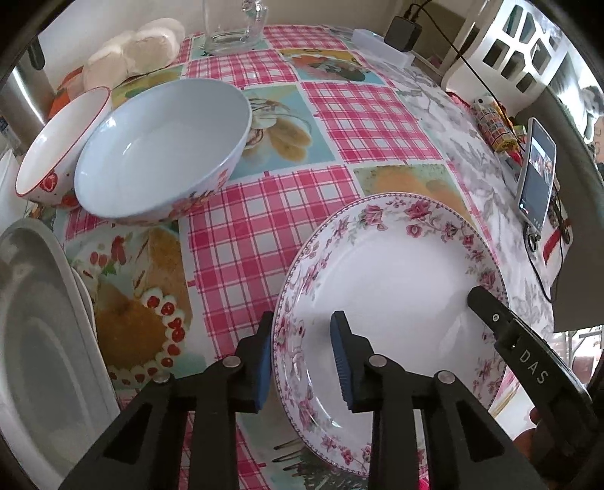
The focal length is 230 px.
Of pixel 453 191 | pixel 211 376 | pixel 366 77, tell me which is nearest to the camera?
pixel 211 376

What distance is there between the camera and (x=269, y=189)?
0.153 m

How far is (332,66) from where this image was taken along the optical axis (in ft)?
0.716

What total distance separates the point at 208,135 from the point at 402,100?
0.790ft

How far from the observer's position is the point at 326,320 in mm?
127

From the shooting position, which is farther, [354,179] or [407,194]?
[354,179]

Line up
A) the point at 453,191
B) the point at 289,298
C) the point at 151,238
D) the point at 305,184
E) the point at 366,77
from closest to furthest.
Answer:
the point at 289,298 → the point at 151,238 → the point at 305,184 → the point at 453,191 → the point at 366,77

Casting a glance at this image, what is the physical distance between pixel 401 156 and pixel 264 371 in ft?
0.655

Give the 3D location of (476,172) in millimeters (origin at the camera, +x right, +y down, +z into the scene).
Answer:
(209, -103, 203)

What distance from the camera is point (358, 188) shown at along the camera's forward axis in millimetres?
163

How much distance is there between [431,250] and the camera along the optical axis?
0.149 meters

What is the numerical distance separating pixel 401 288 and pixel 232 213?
0.120 meters

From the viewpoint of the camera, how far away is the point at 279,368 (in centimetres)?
10.0

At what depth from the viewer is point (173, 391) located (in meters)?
0.061

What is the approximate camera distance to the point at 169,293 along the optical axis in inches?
4.87

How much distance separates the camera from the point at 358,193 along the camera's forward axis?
162mm

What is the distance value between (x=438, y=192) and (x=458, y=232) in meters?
0.055

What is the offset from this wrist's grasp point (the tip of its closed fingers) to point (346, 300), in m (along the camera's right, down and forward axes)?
(0.027, -0.010, 0.002)

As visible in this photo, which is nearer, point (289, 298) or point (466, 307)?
point (289, 298)

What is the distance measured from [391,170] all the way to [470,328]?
144mm

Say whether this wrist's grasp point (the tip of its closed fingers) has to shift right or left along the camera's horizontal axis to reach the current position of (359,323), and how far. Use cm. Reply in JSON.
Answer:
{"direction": "right", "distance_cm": 3.5}

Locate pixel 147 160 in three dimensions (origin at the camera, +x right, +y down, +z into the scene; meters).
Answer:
(-0.101, -0.065, 0.118)

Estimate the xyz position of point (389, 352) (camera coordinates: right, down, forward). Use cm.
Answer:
(5.4, 5.7, 12.7)

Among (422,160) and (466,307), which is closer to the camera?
(466,307)

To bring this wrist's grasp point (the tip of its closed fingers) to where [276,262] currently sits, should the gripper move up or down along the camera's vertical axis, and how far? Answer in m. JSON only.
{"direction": "up", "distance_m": 0.033}

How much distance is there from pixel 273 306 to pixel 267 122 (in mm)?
150

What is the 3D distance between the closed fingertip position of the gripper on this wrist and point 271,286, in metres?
0.025
